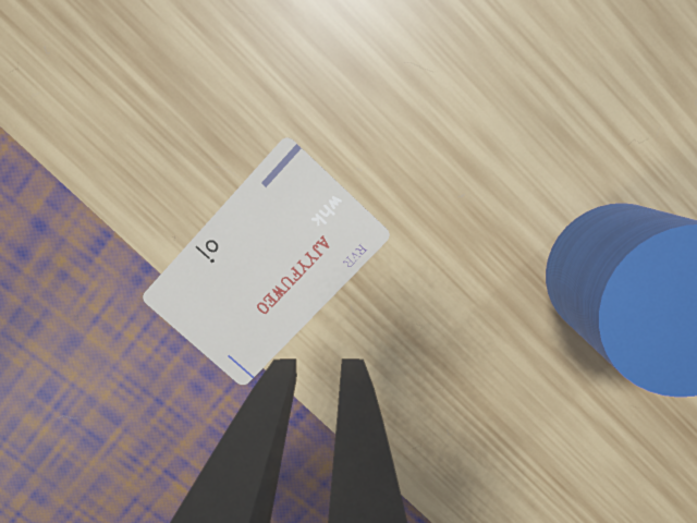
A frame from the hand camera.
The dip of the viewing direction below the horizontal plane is 78 deg.
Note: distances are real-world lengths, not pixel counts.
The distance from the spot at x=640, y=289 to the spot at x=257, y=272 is 132mm.
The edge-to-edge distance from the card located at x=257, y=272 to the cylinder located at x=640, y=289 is 60mm.
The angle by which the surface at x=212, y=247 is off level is 0 deg.
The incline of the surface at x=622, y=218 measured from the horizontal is 90 deg.
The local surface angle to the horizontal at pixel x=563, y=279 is 90 deg.
